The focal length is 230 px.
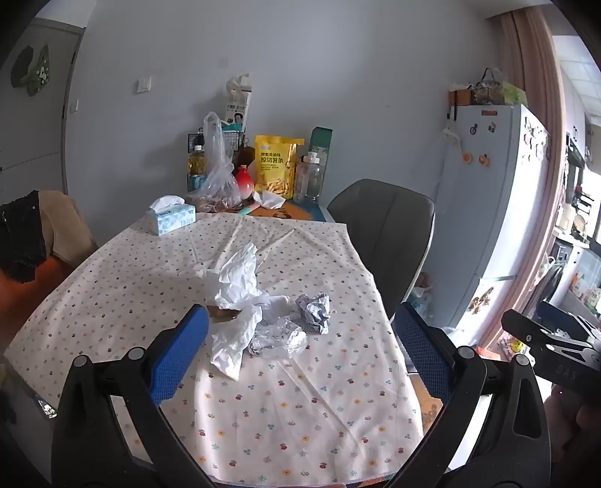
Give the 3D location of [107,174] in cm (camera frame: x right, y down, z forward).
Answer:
(-125.8, -43.2, 107.0)

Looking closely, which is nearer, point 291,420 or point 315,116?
point 291,420

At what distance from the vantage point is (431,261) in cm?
126.1

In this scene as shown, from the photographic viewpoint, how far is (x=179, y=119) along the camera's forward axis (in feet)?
3.309

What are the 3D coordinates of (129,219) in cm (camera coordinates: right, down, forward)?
(-111.4, -14.0, 120.7)

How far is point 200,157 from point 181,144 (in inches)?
14.40

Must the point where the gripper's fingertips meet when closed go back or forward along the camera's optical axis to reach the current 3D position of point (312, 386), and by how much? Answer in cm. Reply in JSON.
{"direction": "forward", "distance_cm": 11.7}

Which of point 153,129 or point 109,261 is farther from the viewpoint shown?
point 153,129

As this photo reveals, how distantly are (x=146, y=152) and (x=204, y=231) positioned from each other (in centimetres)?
89.8

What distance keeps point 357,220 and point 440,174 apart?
718 mm

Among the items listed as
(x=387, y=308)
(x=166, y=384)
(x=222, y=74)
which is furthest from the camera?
(x=222, y=74)

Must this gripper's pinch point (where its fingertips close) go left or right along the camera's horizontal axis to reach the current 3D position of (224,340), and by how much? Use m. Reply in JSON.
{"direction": "left", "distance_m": 0.085}

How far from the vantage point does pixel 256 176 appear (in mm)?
958

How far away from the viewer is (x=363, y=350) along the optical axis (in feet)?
1.012

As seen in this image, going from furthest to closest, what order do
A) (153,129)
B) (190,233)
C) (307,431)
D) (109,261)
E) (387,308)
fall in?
(153,129) > (387,308) > (190,233) > (109,261) > (307,431)

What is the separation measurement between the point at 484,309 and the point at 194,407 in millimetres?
1408

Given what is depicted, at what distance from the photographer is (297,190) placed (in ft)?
3.306

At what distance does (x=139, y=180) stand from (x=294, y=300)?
1.288m

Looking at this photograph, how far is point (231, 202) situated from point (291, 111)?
602 millimetres

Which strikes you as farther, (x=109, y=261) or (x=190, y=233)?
(x=190, y=233)

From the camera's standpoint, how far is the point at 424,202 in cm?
79.1

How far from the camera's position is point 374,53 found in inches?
35.49

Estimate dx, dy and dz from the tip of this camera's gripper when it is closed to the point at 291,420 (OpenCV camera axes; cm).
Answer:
(-0.9, 16.6, 6.9)

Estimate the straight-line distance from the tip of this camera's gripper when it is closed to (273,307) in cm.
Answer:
24.2

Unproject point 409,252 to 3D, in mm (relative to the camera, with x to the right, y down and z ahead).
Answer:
(396, 42, 775)

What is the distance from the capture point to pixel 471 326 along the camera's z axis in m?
1.000

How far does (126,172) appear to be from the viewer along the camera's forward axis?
1.089m
